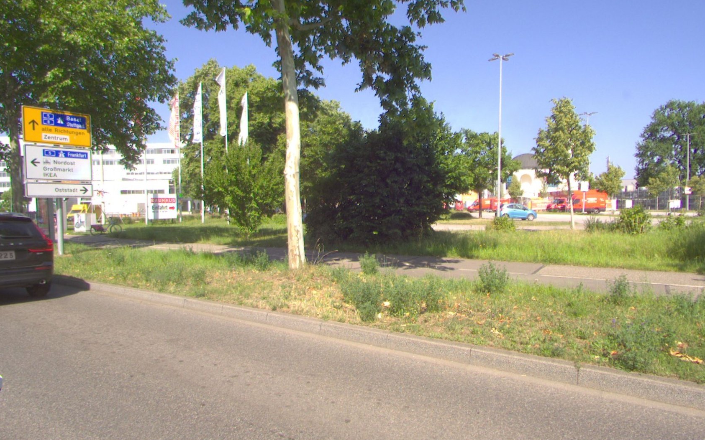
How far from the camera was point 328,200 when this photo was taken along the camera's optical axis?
54.9 ft

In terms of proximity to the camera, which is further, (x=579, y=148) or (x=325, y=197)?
(x=579, y=148)

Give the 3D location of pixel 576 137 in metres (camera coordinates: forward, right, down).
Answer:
(18.95, 10.54, -3.74)

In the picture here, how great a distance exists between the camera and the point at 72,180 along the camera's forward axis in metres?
15.2

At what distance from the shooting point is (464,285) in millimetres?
7404

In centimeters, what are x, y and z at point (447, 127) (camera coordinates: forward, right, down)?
(1532, 359, -337)

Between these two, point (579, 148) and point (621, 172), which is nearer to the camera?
point (579, 148)

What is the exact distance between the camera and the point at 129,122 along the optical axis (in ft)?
53.0

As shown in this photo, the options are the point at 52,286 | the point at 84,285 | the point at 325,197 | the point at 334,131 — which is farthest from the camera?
the point at 334,131

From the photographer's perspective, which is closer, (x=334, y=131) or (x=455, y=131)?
(x=455, y=131)

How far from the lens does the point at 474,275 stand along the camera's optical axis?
9500mm

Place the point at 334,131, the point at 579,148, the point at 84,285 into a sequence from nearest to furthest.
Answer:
the point at 84,285 < the point at 579,148 < the point at 334,131

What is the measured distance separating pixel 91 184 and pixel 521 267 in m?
15.0

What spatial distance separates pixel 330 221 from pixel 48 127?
33.6 ft

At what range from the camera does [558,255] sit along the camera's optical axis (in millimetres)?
11141

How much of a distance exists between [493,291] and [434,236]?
371 inches

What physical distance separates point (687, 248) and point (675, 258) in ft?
1.26

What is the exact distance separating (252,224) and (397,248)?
9427 mm

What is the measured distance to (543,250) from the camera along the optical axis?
39.2 ft

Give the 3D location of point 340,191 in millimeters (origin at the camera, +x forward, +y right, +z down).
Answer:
(16332, -459, -1089)

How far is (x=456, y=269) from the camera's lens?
1052 centimetres

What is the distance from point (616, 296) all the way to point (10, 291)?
11.5 meters

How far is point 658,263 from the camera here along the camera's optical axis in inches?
399
